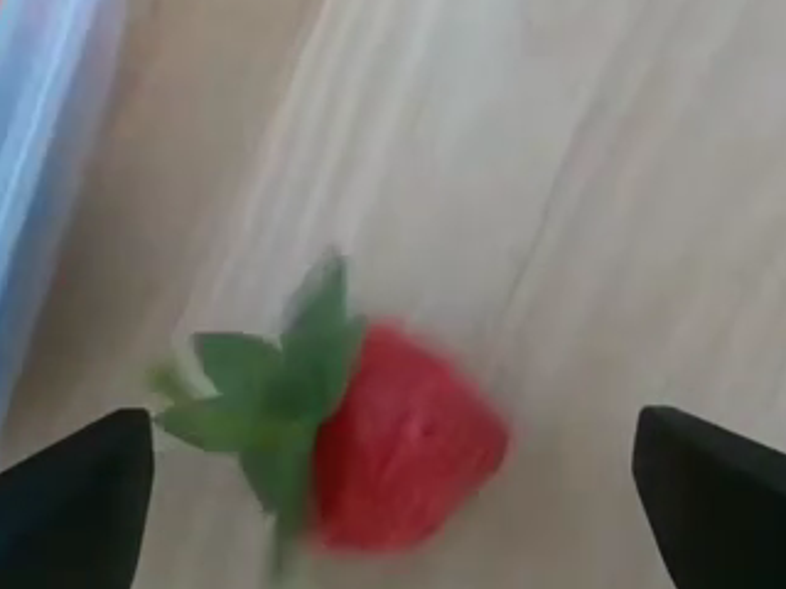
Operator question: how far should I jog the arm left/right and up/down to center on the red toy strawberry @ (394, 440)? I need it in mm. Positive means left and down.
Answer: [+2, -8]
